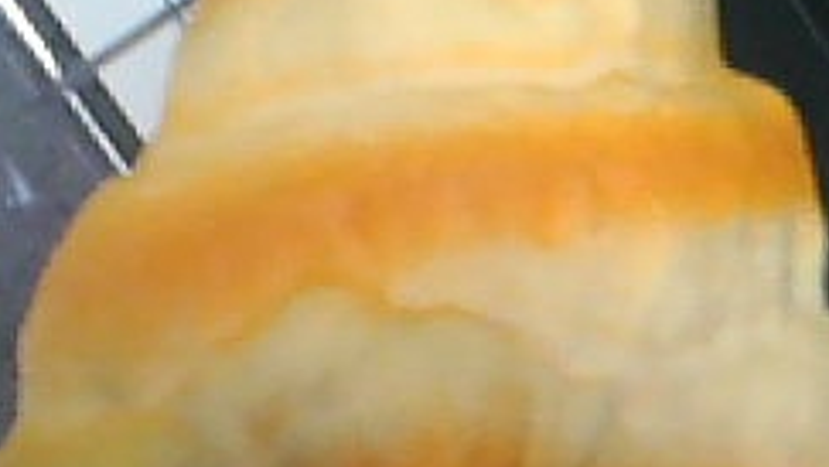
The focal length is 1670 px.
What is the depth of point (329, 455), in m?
0.107
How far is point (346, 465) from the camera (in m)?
0.107
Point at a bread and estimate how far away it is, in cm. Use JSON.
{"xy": [469, 270], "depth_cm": 11.4}
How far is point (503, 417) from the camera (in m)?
0.109
